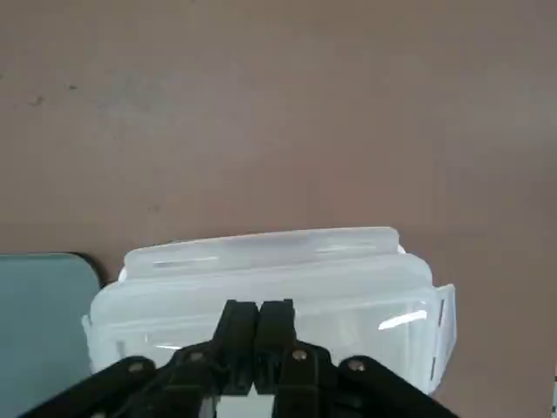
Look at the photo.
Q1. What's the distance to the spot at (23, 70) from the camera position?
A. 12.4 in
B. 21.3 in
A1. A

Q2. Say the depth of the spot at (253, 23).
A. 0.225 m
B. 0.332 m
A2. B

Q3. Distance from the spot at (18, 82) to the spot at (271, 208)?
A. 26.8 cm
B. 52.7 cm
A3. A

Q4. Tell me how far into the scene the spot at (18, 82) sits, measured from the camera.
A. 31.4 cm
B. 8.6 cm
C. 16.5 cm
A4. A

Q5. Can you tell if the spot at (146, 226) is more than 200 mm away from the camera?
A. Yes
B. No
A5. A

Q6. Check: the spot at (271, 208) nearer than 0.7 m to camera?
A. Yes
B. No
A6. A

